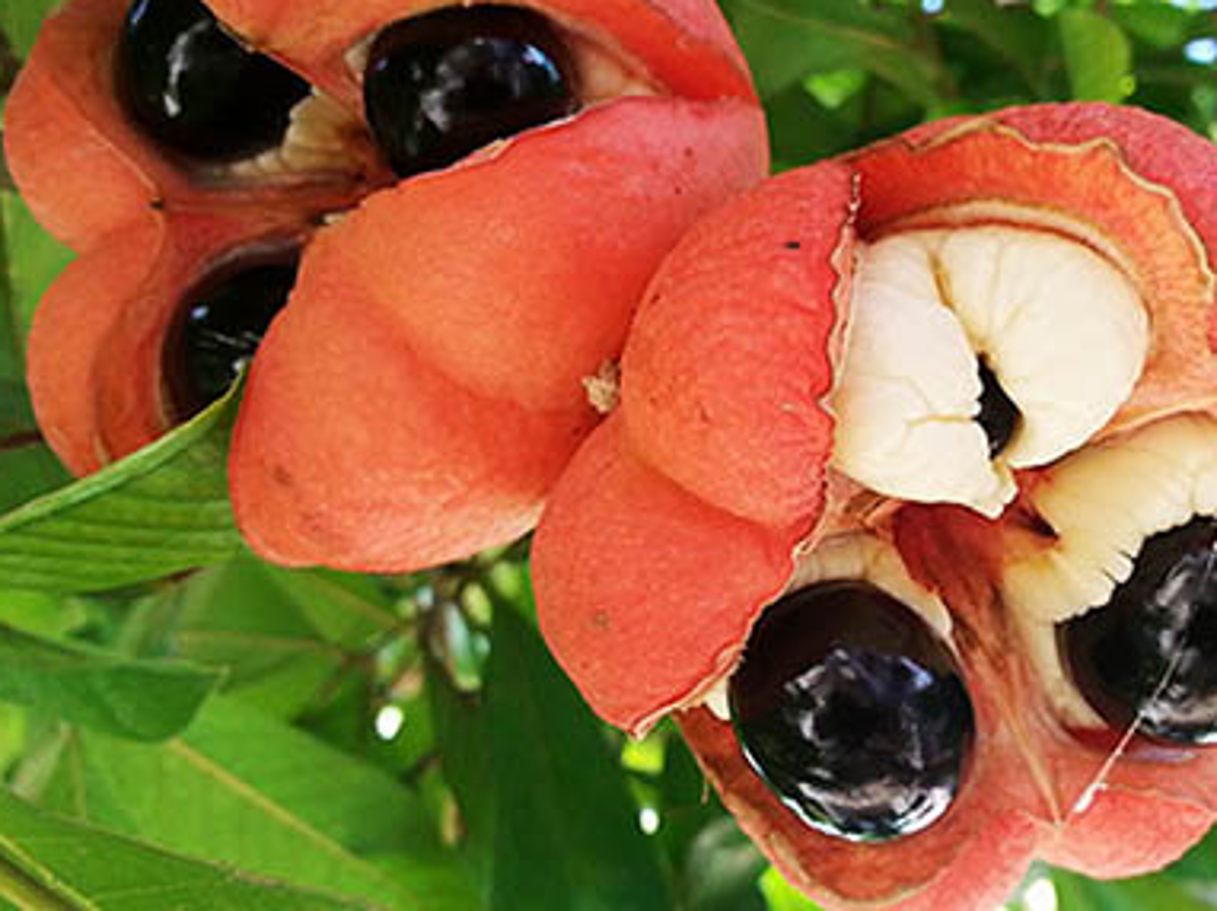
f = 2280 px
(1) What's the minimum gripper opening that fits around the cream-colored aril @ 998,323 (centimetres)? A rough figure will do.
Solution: approximately 3 cm
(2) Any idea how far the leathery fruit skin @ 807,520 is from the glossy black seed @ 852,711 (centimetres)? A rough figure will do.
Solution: approximately 2 cm
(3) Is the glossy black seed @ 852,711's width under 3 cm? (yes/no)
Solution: yes
